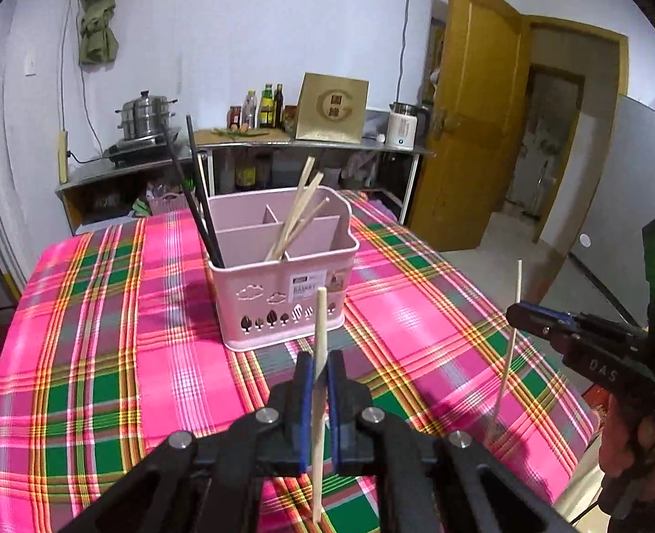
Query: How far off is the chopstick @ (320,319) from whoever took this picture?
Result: 4.7 inches
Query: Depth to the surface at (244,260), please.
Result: 11.0 inches
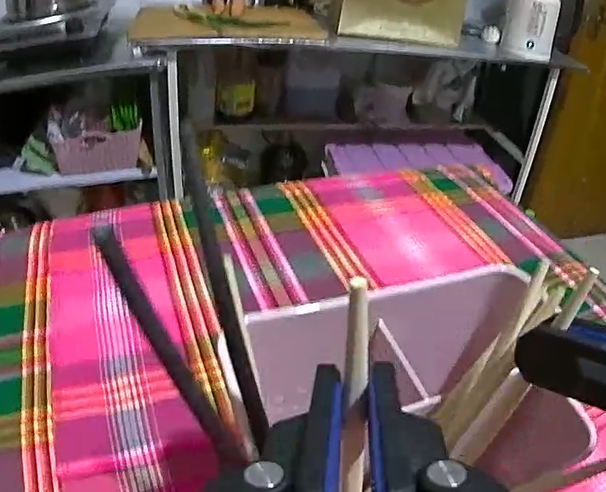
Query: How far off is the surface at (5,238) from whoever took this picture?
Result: 16.9 inches
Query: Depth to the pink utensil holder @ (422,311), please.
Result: 8.7 inches
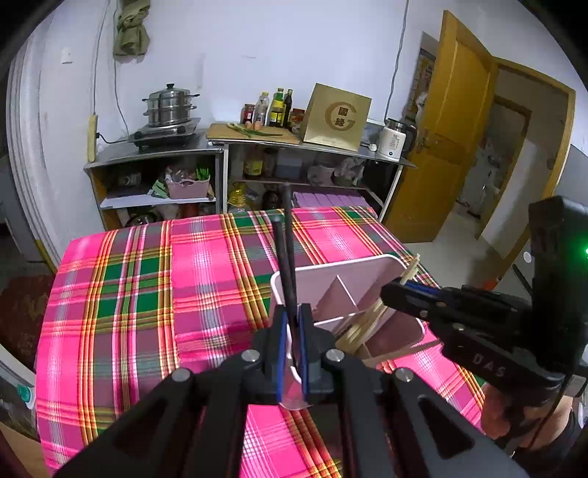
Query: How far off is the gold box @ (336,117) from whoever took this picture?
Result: 36.7 inches
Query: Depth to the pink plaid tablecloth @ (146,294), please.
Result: 11.6 inches
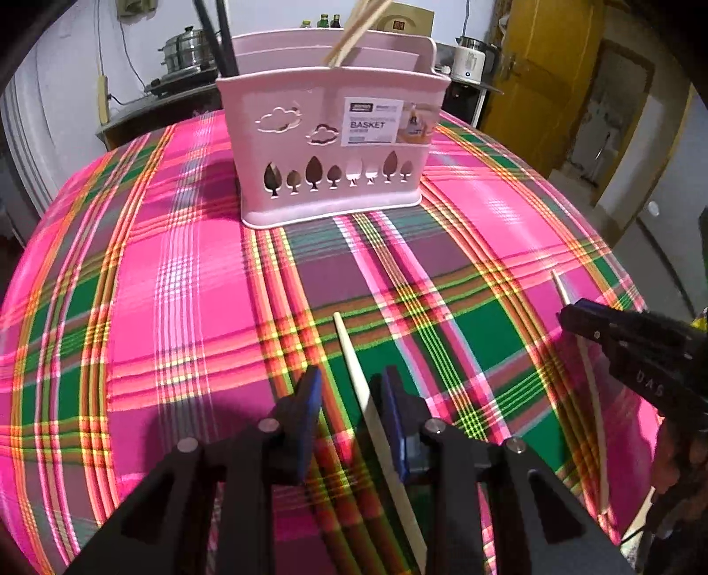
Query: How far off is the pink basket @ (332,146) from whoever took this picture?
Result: 5.9 inches
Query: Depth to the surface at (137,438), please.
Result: 3.8 inches
